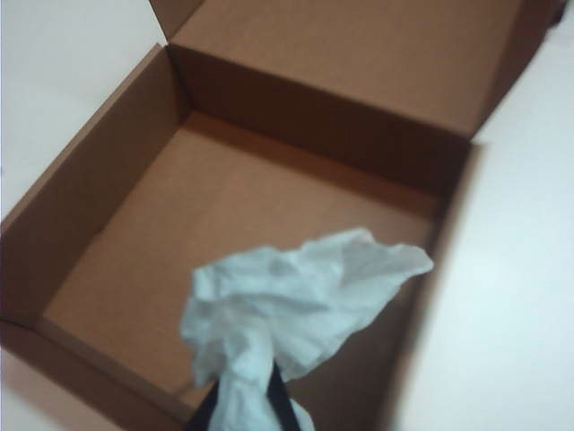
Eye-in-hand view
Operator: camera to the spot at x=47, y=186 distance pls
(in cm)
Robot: About 22.0 cm.
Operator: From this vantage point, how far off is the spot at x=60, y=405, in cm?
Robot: Looks like 22.2 cm.
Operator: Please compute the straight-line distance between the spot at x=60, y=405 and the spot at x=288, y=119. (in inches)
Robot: Roughly 8.3 in in a straight line.
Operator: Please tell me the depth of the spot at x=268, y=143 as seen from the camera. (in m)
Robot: Close to 0.286 m.
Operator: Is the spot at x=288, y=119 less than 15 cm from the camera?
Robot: No.
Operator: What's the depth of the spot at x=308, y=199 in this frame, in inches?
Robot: 10.3 in.
